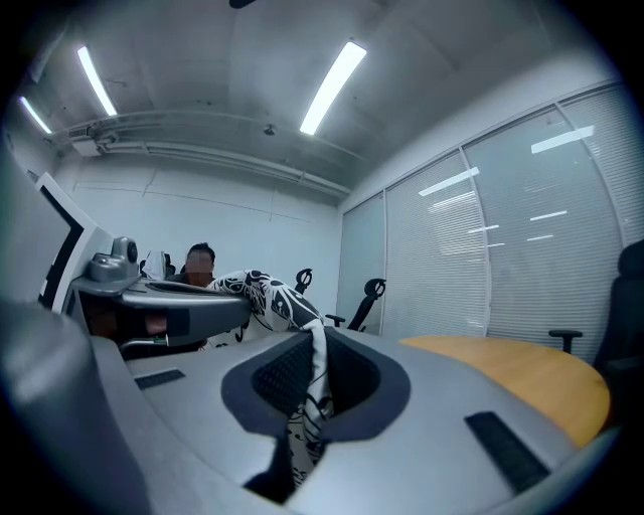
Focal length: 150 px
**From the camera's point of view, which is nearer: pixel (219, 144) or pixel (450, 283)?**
It looks like pixel (450, 283) is nearer.

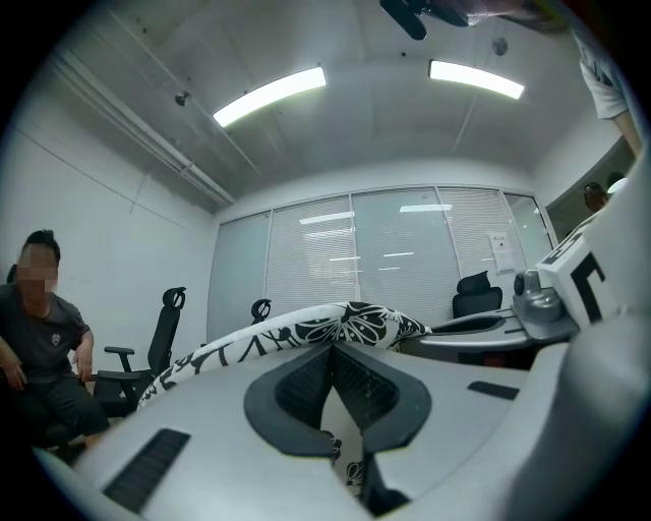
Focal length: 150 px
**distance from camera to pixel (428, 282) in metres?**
I'd say 1.32 meters.

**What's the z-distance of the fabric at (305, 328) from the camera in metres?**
The camera is 0.10 meters from the fabric at (305, 328).

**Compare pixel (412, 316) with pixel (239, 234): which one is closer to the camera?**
The nearer one is pixel (412, 316).

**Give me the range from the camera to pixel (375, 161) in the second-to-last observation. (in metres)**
2.13 meters, roughly.

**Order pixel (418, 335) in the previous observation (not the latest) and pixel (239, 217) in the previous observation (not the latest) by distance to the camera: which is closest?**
Pixel (418, 335) in the previous observation (not the latest) is the nearer one.

